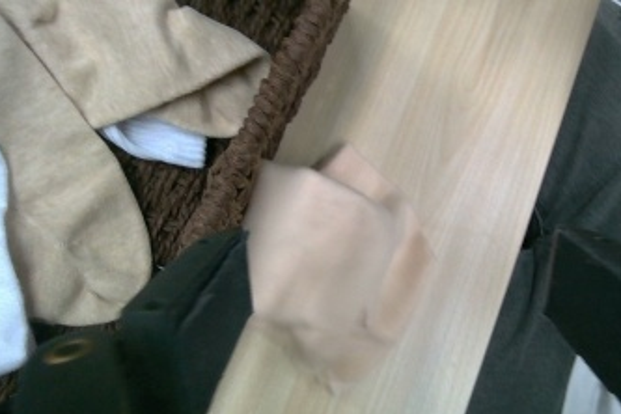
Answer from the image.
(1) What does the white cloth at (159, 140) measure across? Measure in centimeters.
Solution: 2.0 cm
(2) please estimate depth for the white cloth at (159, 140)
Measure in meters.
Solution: 0.199 m
